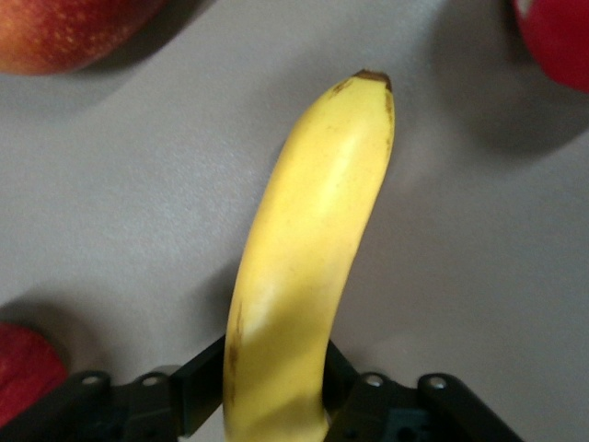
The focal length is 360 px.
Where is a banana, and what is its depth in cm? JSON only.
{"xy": [329, 169], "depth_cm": 11.0}
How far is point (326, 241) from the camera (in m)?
0.111
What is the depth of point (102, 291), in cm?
16.8
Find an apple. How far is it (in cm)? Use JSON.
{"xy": [48, 36], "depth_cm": 11.2}
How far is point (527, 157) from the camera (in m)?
0.144
